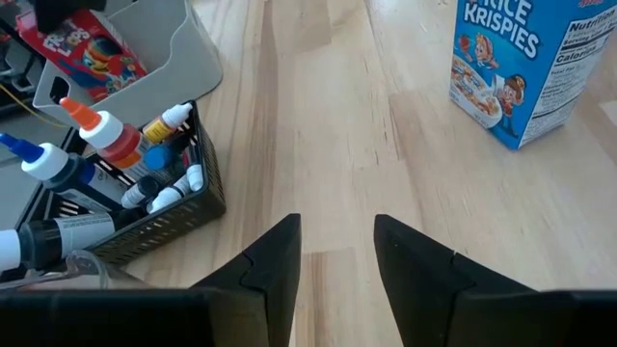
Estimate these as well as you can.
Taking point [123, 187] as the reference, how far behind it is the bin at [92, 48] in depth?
6.8 cm

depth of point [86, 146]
41.3 cm

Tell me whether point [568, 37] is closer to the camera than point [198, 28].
Yep

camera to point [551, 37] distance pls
15.3 cm

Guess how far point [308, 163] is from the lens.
27.6 cm

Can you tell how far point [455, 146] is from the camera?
24.0 cm

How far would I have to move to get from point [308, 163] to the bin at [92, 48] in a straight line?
30.3 cm

